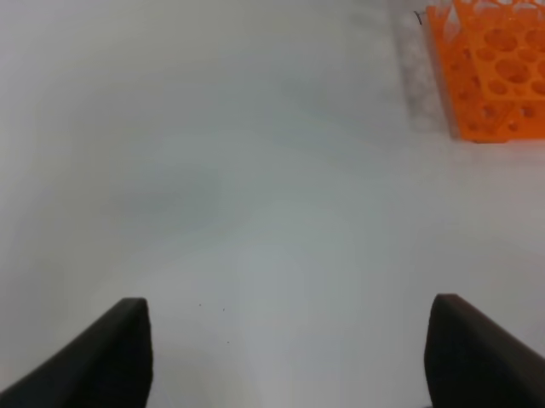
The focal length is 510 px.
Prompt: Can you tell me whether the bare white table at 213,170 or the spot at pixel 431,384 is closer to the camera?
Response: It looks like the spot at pixel 431,384 is nearer.

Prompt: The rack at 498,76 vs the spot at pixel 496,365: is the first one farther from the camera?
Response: yes

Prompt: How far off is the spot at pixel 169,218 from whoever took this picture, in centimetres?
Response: Looks like 38.4 cm.

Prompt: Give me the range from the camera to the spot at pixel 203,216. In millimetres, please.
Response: I'd estimate 387 mm.

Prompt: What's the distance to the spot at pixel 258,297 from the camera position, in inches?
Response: Depth: 14.1 in.

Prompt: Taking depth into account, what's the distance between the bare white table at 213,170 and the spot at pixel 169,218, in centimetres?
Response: Estimated: 5.4 cm.

